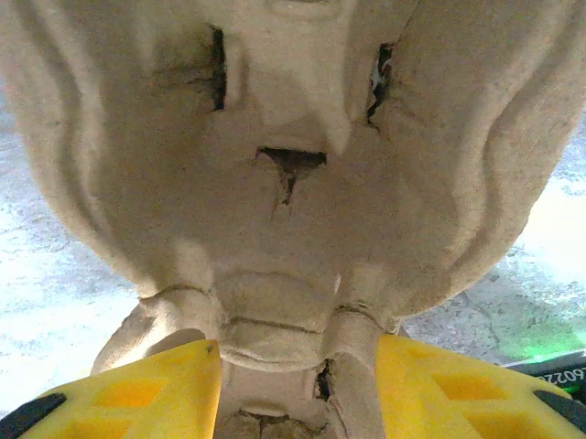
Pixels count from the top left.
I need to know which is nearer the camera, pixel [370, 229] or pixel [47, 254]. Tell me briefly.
Going with pixel [370, 229].
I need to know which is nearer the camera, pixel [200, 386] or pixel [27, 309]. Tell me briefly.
Pixel [200, 386] is closer to the camera.
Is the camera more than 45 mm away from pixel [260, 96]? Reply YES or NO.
YES
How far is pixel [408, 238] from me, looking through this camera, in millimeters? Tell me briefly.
Close to 90 mm.
